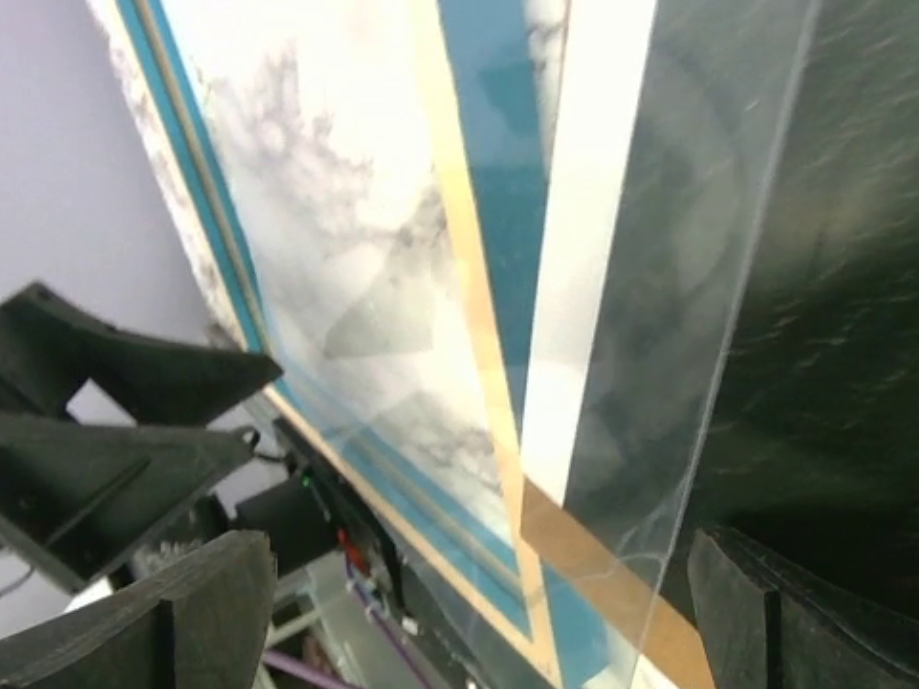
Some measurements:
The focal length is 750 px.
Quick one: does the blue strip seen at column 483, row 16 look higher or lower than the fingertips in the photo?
Higher
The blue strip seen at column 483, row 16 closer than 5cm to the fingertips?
No
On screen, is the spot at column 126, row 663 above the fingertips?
No
